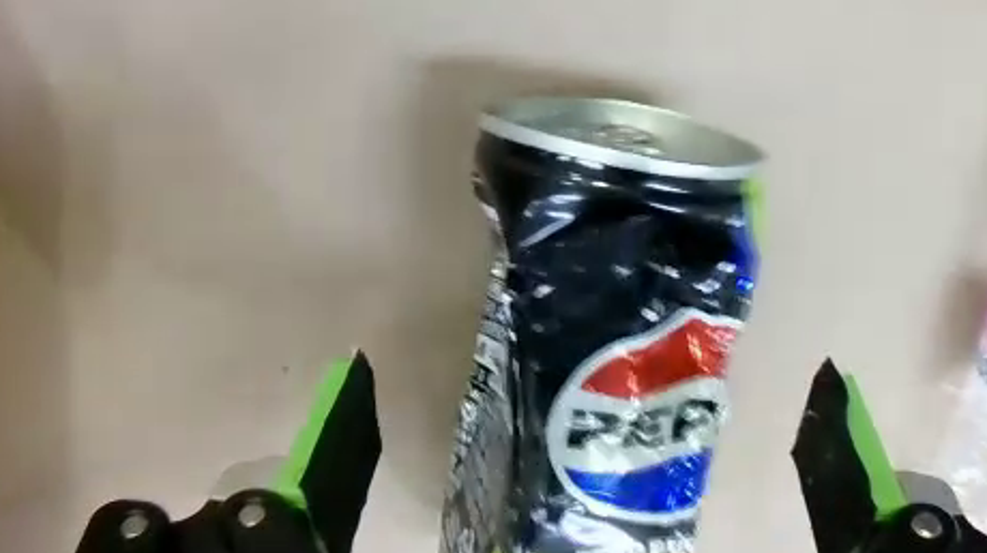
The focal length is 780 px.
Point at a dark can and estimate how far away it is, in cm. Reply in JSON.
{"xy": [619, 202], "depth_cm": 11.9}
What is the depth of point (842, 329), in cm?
19.9
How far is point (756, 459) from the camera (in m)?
0.20
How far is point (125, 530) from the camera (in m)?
0.09
